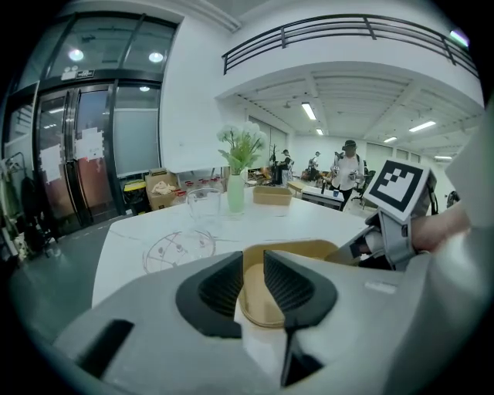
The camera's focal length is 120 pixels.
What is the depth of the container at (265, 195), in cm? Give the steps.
Actual span: about 14.8 cm
Edges: (253, 194), (291, 197)
Apparent span = sqrt((291 - 253)^2 + (197 - 194)^2) = 38 px
Distance from the camera = focal length * actual span / apparent span = 120 * 14.8 / 38 = 46.7 cm
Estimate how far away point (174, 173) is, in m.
1.74
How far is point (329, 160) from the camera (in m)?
4.44
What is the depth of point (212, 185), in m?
2.17
